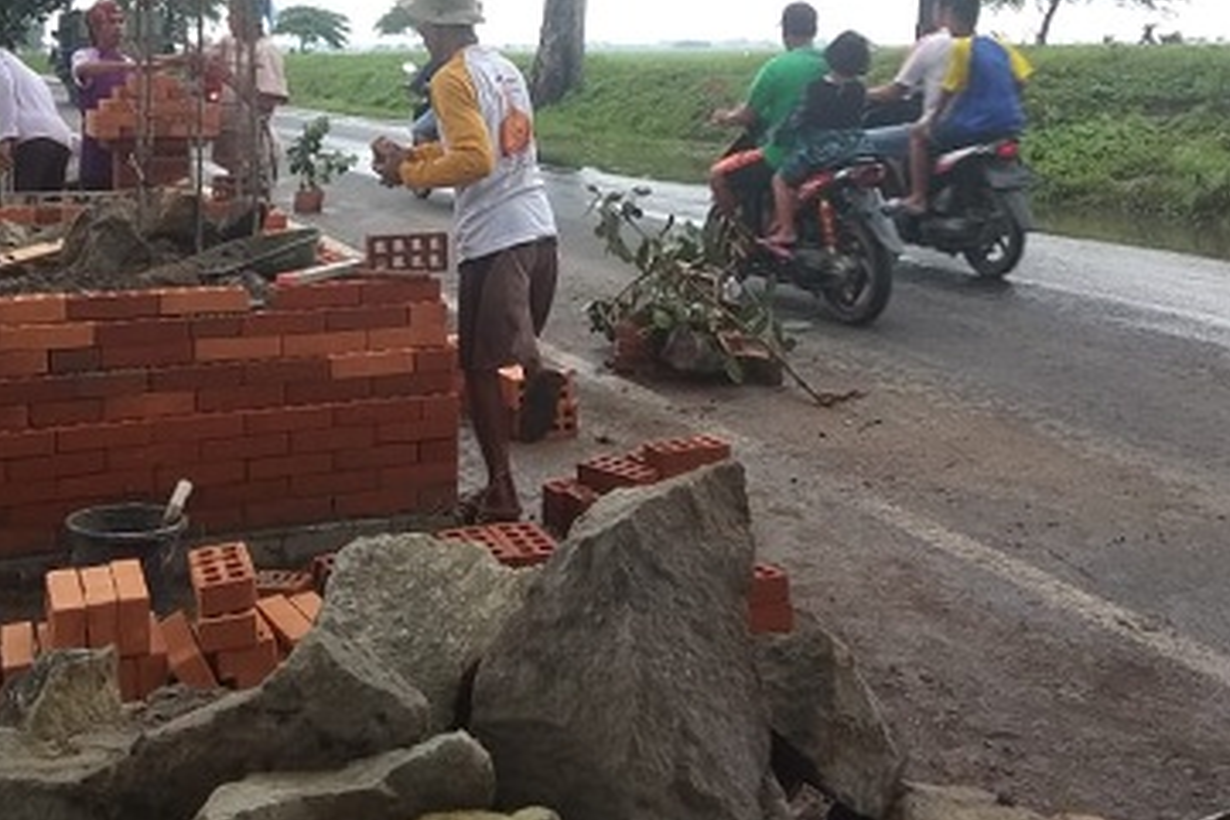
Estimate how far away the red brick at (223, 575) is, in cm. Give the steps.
Edges: (218, 543), (229, 616)
True size ≈ 16.3 cm
Size in pixels = sqrt((229 - 218)^2 + (616 - 543)^2) = 74 px
Focal length ≈ 1420 px
Distance = focal length * true size / size in pixels = 1420 * 16.3 / 74 = 312.8 cm
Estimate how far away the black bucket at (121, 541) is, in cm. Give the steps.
Edges: (63, 532), (186, 532)
True size ≈ 31.7 cm
Size in pixels = 186 - 63 = 123 px
Distance = focal length * true size / size in pixels = 1420 * 31.7 / 123 = 366.0 cm
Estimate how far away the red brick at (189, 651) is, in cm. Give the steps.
Edges: (169, 614), (203, 689)
True size ≈ 17.7 cm
Size in pixels = sqrt((203 - 169)^2 + (689 - 614)^2) = 82 px
Distance = focal length * true size / size in pixels = 1420 * 17.7 / 82 = 306.5 cm
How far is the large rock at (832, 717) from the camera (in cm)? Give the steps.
Edges: (768, 635), (876, 818)
True size ≈ 38.2 cm
Size in pixels = sqrt((876 - 768)^2 + (818 - 635)^2) = 212 px
Distance = focal length * true size / size in pixels = 1420 * 38.2 / 212 = 255.9 cm
